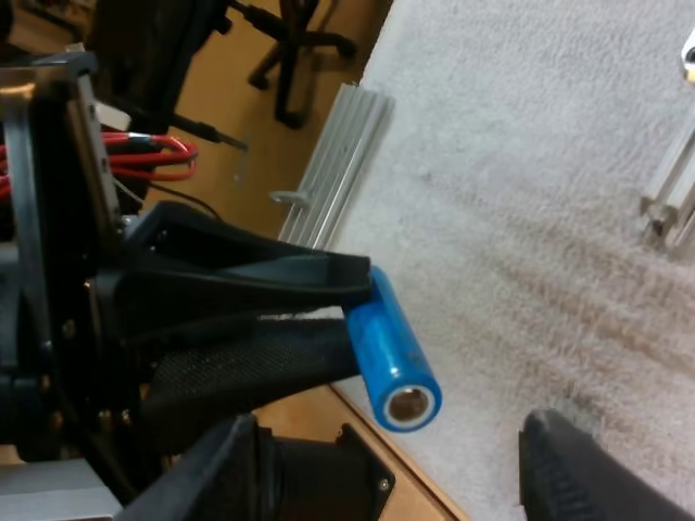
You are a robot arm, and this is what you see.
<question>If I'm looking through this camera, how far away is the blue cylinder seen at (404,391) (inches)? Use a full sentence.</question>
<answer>In this image, the depth of the blue cylinder seen at (404,391) is roughly 6.7 in.</answer>
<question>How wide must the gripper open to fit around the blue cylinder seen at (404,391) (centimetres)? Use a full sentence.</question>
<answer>The estimated width of the blue cylinder seen at (404,391) is 1.7 cm.</answer>
